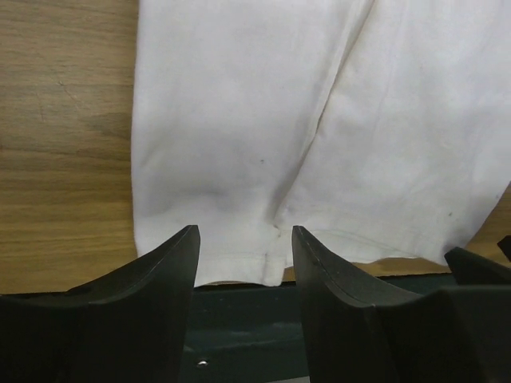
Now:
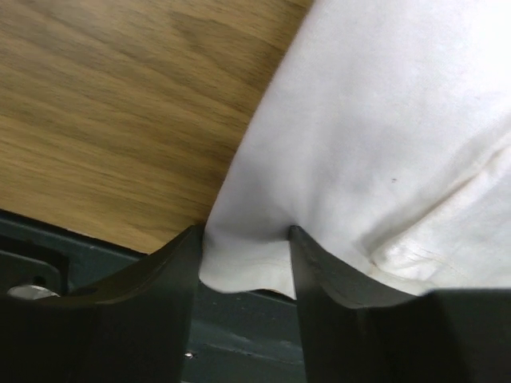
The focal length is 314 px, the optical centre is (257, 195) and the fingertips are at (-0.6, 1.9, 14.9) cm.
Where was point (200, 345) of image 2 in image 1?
[209, 350]
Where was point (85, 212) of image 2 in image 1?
[75, 273]
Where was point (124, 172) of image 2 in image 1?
[93, 232]
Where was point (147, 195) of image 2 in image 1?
[116, 243]
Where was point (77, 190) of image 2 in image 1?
[62, 258]
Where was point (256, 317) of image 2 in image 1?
[243, 310]
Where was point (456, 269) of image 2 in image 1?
[350, 213]
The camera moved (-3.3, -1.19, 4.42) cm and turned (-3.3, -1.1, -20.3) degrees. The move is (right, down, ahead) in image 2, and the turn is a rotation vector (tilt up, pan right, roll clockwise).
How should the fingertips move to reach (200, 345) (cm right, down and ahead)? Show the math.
In image 1: (209, 350)
Lens distortion: small
Corrected for the turn = (209, 350) rotated by (3.3, 1.1, 20.3) degrees = (170, 304)
Disparity in y = 304 - 345 = -41 px
Pixels from centre = 304 - 195 = 109 px
Depth = (focal length * move down - pixels from centre * move ahead) / disparity = (314 * (-1.19) - 109 * 4.42) / (-41) = (-373.66 - 481.78) / (-41) = -855.44 / (-41) = 20.9 cm
Right of the camera = (x - centre x) * depth / focal length = (200 - 257) * 20.9 / 314 = -3.8 cm
Down from the camera = (y - centre y) * depth / focal length = (345 - 195) * 20.9 / 314 = 10.0 cm
From the fingertips = (right, down, depth) - fingertips = (-3.8, 10.0, 20.9) - (-0.6, 1.9, 14.9) = (-3.2, 8.1, 6.0) cm
Would the fingertips close on that exact spot? no
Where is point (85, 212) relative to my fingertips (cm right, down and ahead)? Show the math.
In image 1: (75, 273)
Lens distortion: small
Corrected for the turn = (75, 273) rotated by (3.3, 1.1, 20.3) degrees = (72, 188)
Disparity in y = 188 - 212 = -24 px
Pixels from centre = 188 - 195 = -7 px
Depth = (focal length * move down - pixels from centre * move ahead) / disparity = (314 * (-1.19) - (-7) * 4.42) / (-24) = (-373.66 - (-30.94)) / (-24) = -342.72 / (-24) = 14.3 cm
Right of the camera ≈ -8.0 cm
Down from the camera ≈ 0.8 cm
From the fingertips = (right, down, depth) - fingertips = (-8.0, 0.8, 14.3) - (-0.6, 1.9, 14.9) = (-7.4, -1.1, -0.6) cm
Would the fingertips close on that exact spot? no
